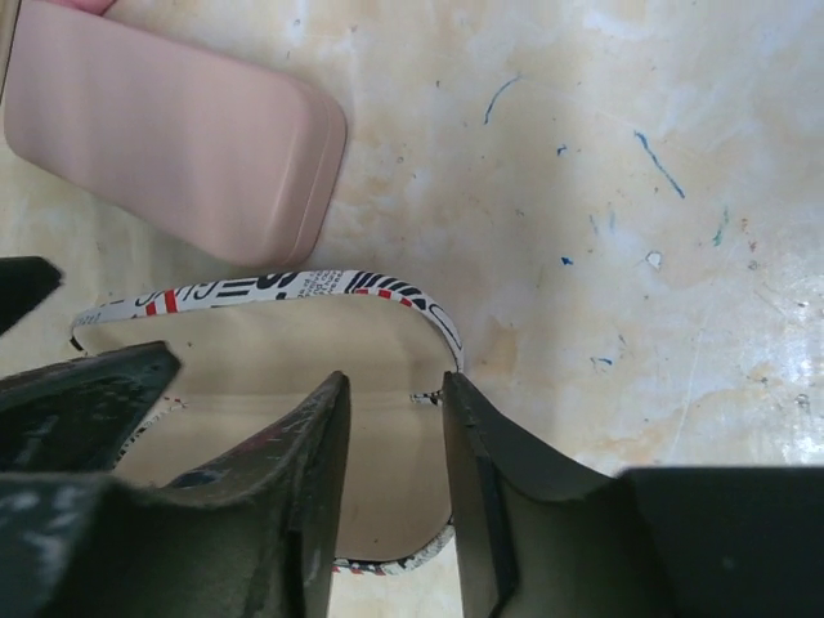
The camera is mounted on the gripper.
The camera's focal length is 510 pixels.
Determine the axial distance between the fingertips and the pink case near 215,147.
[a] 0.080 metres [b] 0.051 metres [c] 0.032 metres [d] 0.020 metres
a
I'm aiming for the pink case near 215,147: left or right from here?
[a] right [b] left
b
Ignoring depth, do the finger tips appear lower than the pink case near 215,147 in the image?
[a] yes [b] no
a
